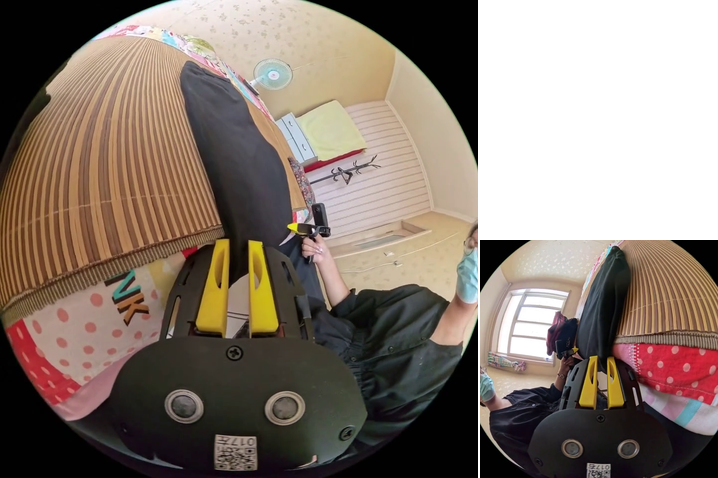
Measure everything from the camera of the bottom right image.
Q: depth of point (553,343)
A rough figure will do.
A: About 22 in.
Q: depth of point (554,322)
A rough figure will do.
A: About 22 in.
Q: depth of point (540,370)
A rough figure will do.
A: About 56 in.
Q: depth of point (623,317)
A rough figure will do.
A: About 5 in.
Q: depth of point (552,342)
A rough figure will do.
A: About 22 in.
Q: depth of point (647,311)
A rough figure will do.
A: About 3 in.
